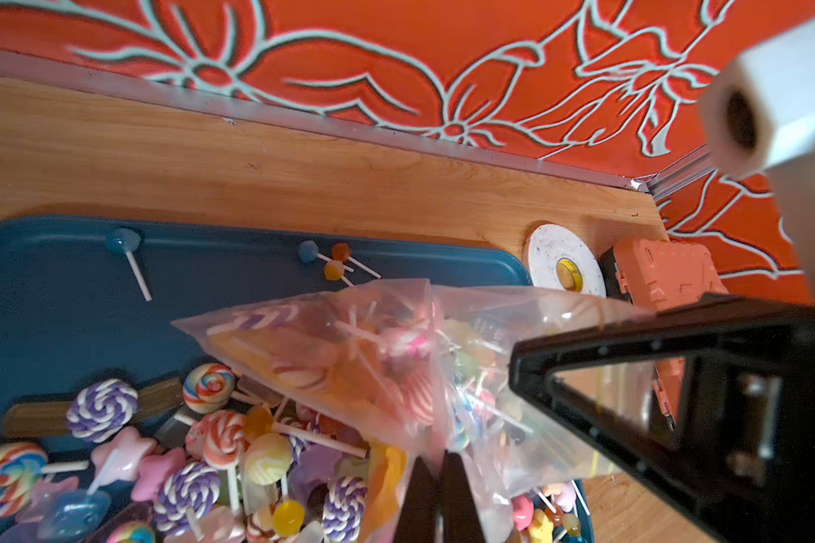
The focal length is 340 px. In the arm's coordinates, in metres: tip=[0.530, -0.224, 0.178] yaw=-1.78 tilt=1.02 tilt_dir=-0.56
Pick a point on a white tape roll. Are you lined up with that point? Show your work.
White tape roll: pixel (567, 261)
Spot straight below the gripper: (340, 465)
Error right in the image ≈ 0.252 m
Error up in the image ≈ 0.196 m
Image right, in the arm's axes = (cos(yaw), sin(yaw)) = (cos(-1.78), sin(-1.78)) = (-0.208, -0.978)
Image up, in the arm's axes = (-sin(yaw), cos(yaw)) = (0.978, -0.208)
Move = error right × image right + error up × image up = 0.252 × (-0.208, -0.978) + 0.196 × (0.978, -0.208) = (0.139, -0.287) m
New position = tip + move = (0.530, -0.224) + (0.139, -0.287) = (0.669, -0.511) m
Length of the move = √(0.139² + (-0.287)²) = 0.319 m
Lined up (within 0.02 m)? 0.319 ≥ 0.02, so no
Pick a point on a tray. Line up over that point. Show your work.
Tray: pixel (74, 301)
Spot straight below the gripper: (340, 465)
Error right in the image ≈ -0.140 m
Error up in the image ≈ 0.075 m
Image right, in the arm's axes = (cos(yaw), sin(yaw)) = (cos(-1.78), sin(-1.78)) = (-0.208, -0.978)
Image up, in the arm's axes = (-sin(yaw), cos(yaw)) = (0.978, -0.208)
Move = error right × image right + error up × image up = -0.140 × (-0.208, -0.978) + 0.075 × (0.978, -0.208) = (0.102, 0.121) m
New position = tip + move = (0.530, -0.224) + (0.102, 0.121) = (0.632, -0.103) m
Length of the move = √(0.102² + 0.121²) = 0.158 m
Already lined up (within 0.02 m)? 0.158 ≥ 0.02, so no
